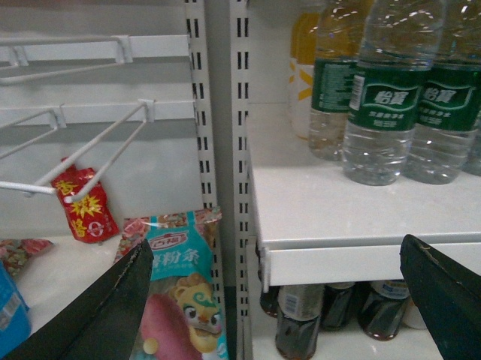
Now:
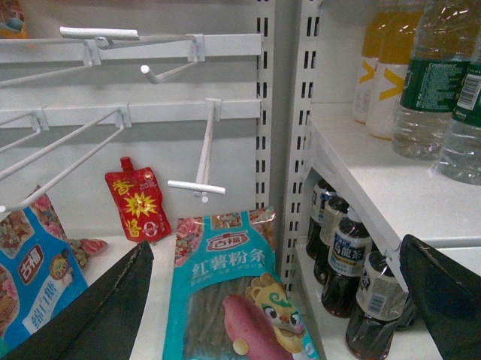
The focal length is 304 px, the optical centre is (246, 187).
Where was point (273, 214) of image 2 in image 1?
[219, 215]
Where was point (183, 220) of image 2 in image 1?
[130, 220]
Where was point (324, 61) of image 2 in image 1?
[257, 62]
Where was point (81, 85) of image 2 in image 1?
[12, 85]
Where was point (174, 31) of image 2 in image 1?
[103, 32]
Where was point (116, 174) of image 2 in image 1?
[59, 174]
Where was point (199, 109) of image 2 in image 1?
[132, 110]
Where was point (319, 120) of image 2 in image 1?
[255, 120]
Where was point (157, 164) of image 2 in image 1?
[99, 164]
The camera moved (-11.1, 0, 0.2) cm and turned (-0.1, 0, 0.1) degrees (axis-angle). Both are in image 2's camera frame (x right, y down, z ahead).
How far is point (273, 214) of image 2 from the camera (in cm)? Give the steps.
In image 1: (219, 215)
Lens distortion: small
Without the rotation = (219, 215) rotated by (0.1, 0, -0.1) degrees = (219, 215)
Parallax in x = 219 - 273 = -54 px
Pixels from centre = 219 - 246 = -27 px
Depth = (focal length * move right - pixels from centre * move ahead) / parallax = (304 * (-11.1) - (-27) * 0.2) / (-54) = (-3374.4 - (-5.4)) / (-54) = -3369 / (-54) = 62.4 cm
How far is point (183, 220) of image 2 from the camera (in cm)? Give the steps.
In image 1: (130, 220)
Lens distortion: small
Without the rotation = (130, 220) rotated by (0.1, 0, -0.1) degrees = (130, 220)
Parallax in x = 130 - 183 = -53 px
Pixels from centre = 130 - 246 = -116 px
Depth = (focal length * move right - pixels from centre * move ahead) / parallax = (304 * (-11.1) - (-116) * 0.2) / (-53) = (-3374.4 - (-23.2)) / (-53) = -3351.2 / (-53) = 63.2 cm
